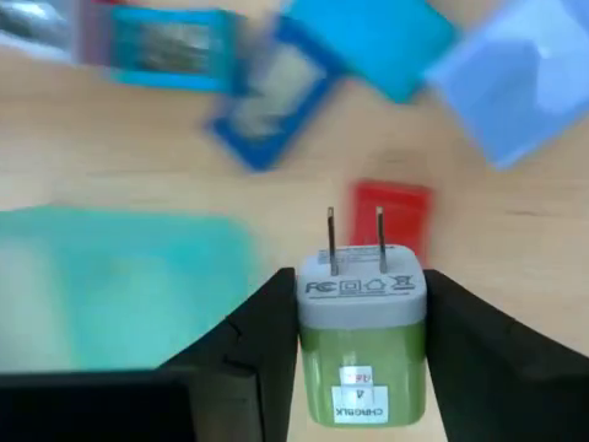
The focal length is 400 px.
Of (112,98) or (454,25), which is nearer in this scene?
(454,25)

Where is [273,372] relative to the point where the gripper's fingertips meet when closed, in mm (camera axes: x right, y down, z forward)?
(-22, 7, -41)

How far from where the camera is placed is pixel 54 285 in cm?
28.6

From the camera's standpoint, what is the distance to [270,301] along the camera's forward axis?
0.271ft

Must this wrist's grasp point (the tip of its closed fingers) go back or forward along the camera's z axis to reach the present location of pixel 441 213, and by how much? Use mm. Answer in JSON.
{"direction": "forward", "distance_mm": 60}

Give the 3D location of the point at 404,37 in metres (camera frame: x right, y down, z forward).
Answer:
(0.040, -0.067, 0.142)

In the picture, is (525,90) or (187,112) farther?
(187,112)

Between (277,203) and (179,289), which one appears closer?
(277,203)

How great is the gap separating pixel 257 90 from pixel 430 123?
0.247 feet

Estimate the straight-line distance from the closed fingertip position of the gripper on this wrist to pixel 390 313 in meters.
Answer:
0.030

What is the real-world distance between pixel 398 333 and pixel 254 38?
14.3 cm

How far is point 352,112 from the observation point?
0.561ft

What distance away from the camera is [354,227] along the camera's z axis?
0.169 metres

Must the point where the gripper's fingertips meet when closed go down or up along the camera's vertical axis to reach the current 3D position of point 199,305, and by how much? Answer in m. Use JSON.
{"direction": "down", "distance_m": 0.032}

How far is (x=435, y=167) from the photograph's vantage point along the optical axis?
0.538ft

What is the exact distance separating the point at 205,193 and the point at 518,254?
15.4cm

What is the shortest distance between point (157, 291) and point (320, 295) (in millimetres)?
192

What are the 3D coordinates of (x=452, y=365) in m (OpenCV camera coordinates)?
(0.032, 0.029, 0.078)

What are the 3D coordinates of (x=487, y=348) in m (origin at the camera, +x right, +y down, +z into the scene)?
(0.032, 0.021, 0.064)

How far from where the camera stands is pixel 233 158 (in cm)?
20.1

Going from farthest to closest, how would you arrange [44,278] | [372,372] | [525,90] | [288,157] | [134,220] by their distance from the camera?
[44,278] → [134,220] → [288,157] → [525,90] → [372,372]

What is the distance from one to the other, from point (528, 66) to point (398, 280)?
8.7 cm

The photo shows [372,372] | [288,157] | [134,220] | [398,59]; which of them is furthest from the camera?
[134,220]

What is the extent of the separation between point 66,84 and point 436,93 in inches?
7.83

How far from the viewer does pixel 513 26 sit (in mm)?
117

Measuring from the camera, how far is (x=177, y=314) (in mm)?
250

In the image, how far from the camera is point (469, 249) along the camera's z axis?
0.168 metres
